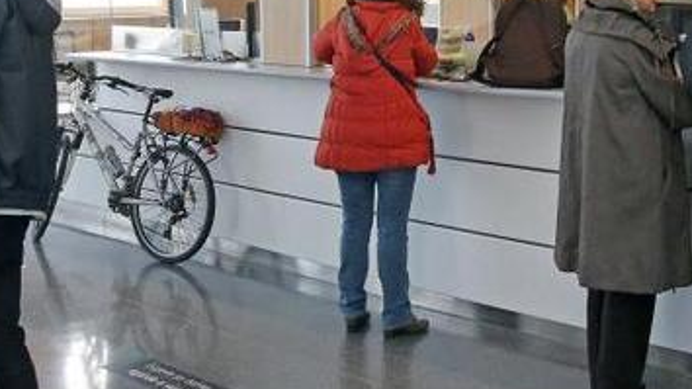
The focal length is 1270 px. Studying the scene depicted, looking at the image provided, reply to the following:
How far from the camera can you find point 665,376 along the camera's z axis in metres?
4.59

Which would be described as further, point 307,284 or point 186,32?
point 186,32

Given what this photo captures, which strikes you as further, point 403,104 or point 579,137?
point 403,104

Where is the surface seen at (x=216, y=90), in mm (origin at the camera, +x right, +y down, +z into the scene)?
(-663, -537, 6614)

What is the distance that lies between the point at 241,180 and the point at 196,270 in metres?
0.50

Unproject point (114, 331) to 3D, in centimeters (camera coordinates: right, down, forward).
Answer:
(-95, 56, 546)

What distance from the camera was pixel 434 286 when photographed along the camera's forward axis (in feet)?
18.1

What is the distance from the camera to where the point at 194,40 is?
737 centimetres

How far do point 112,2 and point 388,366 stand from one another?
4.13 m

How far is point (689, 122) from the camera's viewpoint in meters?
3.91

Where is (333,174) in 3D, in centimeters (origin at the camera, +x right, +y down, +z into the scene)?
(-6, -9, 592)

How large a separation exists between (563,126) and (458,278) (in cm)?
139

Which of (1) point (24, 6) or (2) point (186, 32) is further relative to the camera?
(2) point (186, 32)

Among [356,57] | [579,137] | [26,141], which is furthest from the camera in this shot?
[356,57]

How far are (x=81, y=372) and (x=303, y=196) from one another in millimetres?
1572

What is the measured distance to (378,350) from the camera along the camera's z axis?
16.5ft

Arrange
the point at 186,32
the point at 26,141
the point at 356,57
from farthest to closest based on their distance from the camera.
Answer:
1. the point at 186,32
2. the point at 356,57
3. the point at 26,141

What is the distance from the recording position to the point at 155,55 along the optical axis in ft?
24.5

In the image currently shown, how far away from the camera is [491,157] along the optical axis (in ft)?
17.0

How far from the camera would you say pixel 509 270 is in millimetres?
5171

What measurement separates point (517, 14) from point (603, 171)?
1279 millimetres

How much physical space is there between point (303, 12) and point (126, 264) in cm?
160

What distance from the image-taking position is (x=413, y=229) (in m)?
5.58
